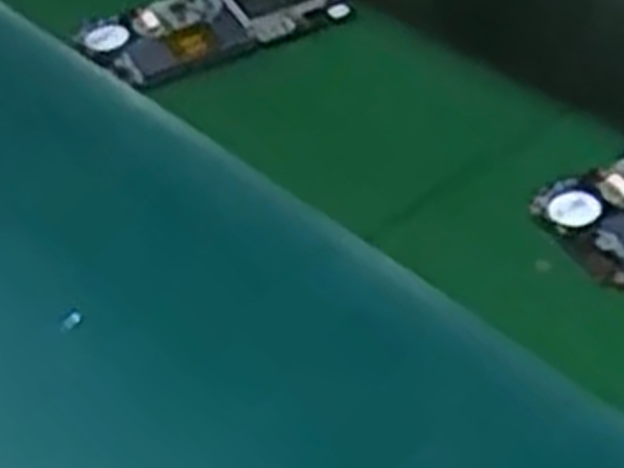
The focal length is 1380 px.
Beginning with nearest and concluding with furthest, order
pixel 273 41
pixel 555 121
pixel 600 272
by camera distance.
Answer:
pixel 600 272 → pixel 555 121 → pixel 273 41

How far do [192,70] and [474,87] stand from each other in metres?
0.133

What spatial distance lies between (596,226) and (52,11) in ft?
1.107

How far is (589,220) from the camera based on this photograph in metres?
0.537

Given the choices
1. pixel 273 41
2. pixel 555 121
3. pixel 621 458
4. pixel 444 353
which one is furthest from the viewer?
pixel 273 41

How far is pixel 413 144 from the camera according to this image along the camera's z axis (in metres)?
0.582

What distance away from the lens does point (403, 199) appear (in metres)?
0.561

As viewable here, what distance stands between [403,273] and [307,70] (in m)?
0.163

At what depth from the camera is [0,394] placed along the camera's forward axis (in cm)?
51.7

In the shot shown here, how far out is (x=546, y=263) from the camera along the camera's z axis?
52.1cm

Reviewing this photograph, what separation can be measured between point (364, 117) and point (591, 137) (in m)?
0.098

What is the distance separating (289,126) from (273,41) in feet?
0.275

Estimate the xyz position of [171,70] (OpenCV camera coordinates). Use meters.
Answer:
(-0.065, -0.076, 0.653)

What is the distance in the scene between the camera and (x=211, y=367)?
510mm

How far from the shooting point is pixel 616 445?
428 millimetres

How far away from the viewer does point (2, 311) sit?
1.781ft

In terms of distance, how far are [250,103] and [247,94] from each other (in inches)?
0.40

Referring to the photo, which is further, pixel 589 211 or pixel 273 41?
pixel 273 41

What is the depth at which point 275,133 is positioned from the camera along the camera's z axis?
0.590 m

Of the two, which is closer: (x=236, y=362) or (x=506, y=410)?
(x=506, y=410)

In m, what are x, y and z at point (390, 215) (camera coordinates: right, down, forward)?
(0.032, -0.008, 0.554)

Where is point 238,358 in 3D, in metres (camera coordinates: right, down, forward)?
(-0.027, 0.046, 0.510)
